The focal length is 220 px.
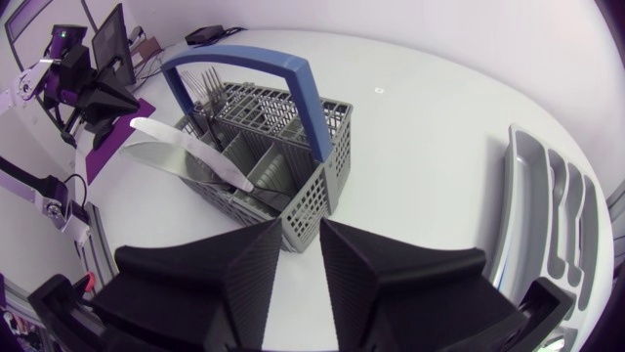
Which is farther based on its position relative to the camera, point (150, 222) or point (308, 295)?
point (150, 222)

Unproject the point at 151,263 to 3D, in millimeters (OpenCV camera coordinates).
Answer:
(-33, 21, 36)

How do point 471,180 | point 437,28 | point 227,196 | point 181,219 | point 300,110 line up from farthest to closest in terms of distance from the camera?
point 437,28
point 181,219
point 471,180
point 227,196
point 300,110

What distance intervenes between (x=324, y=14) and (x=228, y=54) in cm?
65.5

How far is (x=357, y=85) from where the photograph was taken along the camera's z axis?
0.447m

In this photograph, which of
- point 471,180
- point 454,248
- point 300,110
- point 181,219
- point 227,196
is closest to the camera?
point 300,110

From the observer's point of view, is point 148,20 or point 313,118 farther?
point 148,20

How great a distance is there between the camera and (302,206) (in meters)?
0.196

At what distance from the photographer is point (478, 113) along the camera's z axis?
1.126 feet

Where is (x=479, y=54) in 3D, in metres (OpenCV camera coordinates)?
(0.477, -0.301, 0.405)

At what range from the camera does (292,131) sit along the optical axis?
22.4 cm

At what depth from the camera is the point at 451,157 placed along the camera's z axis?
0.983 feet

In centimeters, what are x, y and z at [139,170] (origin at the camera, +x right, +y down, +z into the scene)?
(-39.1, 1.4, 42.3)

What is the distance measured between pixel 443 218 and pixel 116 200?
64.1cm

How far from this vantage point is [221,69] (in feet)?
2.095

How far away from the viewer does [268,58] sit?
0.445 ft

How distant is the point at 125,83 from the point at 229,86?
82.9cm

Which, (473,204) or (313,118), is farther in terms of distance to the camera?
(473,204)

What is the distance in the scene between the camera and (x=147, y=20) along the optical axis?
1360 millimetres

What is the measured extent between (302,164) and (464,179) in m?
0.252

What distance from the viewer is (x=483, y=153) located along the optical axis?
290 millimetres

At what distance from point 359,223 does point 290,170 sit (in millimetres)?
113

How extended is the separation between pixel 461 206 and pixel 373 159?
0.502 ft
